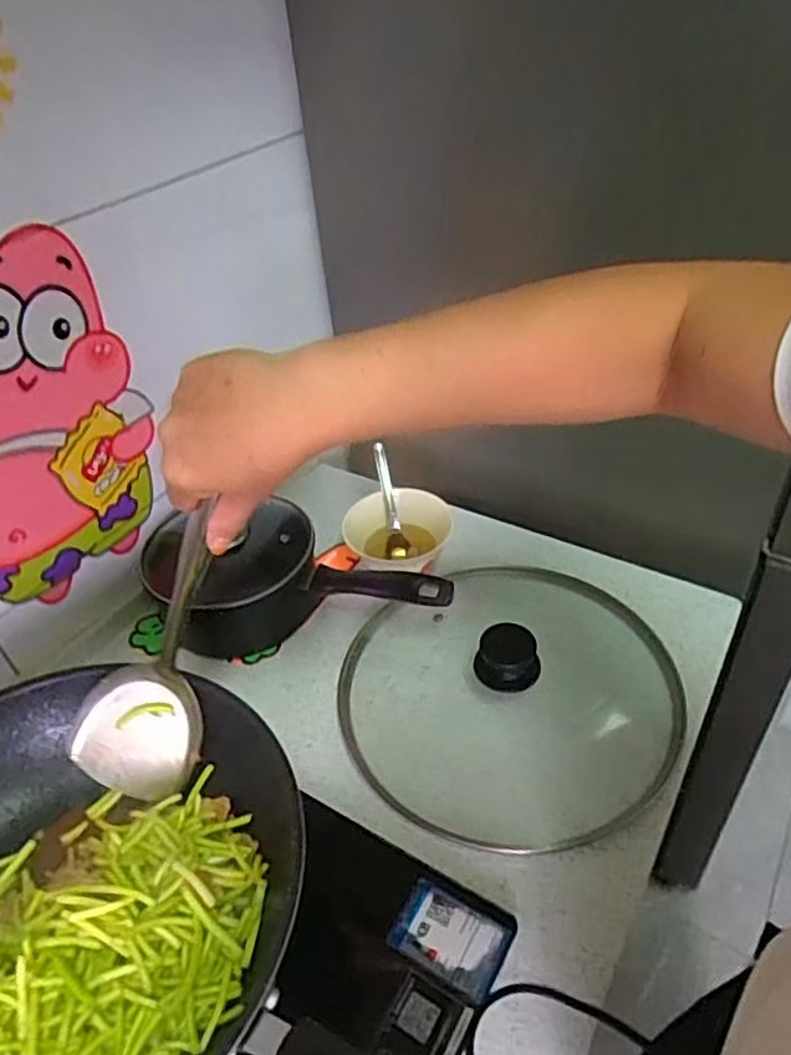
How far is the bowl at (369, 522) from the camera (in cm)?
81.8
